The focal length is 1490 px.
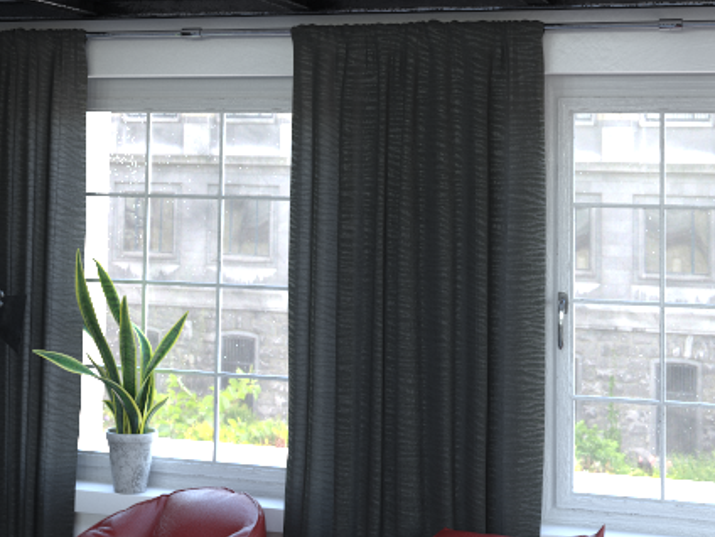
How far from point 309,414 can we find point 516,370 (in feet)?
2.56

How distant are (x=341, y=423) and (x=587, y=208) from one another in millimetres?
1171

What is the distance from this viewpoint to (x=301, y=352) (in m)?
5.54

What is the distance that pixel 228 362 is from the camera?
5878 millimetres

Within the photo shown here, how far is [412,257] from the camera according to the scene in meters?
5.38

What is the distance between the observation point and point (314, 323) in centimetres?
547

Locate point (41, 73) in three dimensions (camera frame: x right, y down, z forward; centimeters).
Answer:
(-124, -76, 578)

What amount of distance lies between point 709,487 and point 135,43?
8.77ft

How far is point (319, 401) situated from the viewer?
216 inches

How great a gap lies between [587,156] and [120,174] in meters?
1.87

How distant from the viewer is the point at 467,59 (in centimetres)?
529

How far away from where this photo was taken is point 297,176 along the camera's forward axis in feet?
18.1

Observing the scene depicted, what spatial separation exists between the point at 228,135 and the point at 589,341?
5.21 feet

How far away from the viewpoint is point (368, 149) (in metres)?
5.44

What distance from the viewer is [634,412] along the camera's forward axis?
5.43 m

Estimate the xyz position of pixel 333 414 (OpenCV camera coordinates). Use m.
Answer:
(-0.09, 0.52, 5.52)

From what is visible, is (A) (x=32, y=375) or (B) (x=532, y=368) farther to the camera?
(A) (x=32, y=375)

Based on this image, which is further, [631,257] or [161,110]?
[161,110]

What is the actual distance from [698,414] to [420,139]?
1.36m

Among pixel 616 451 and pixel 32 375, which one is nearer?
pixel 616 451

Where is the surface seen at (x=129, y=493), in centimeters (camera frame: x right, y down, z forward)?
(-87, 85, 583)
